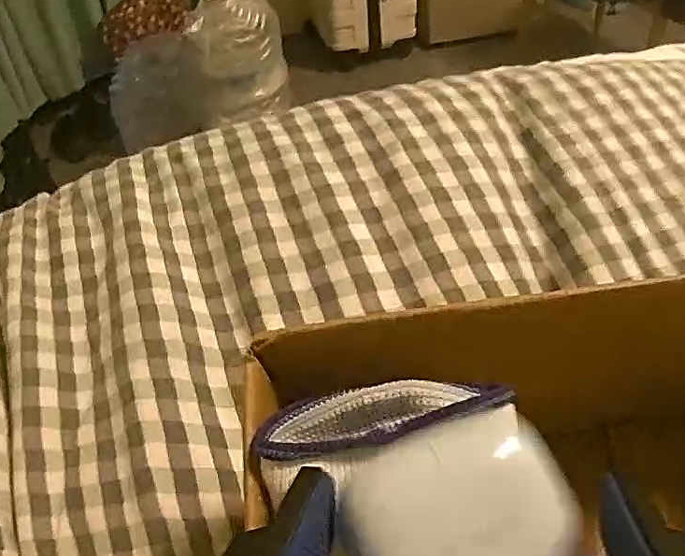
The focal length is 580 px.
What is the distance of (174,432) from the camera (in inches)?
8.92

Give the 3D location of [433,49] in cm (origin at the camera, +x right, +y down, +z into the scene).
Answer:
(26.1, -74.0, 173.9)

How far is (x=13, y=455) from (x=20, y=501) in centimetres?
2.3

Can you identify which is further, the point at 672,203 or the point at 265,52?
the point at 265,52

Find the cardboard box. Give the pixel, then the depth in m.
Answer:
(675,340), 0.165 m

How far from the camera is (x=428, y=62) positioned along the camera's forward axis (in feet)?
5.525

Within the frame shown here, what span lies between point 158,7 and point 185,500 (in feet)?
5.883

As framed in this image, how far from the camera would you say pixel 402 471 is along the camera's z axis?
0.367 ft

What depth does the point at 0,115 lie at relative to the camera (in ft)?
5.240

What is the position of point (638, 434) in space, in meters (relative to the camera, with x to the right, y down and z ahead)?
(0.119, 0.063, 0.205)

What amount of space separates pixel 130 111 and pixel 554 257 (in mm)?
1422

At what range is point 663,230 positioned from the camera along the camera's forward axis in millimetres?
275

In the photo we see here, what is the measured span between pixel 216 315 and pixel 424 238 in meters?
0.107

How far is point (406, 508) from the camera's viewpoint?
10.8 cm

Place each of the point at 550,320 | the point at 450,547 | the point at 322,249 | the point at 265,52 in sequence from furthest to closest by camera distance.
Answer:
1. the point at 265,52
2. the point at 322,249
3. the point at 550,320
4. the point at 450,547

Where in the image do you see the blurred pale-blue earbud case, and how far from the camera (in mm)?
[460, 544], 103 mm

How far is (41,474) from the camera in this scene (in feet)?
0.709

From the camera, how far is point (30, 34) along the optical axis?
1573mm

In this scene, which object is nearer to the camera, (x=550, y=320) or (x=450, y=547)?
(x=450, y=547)
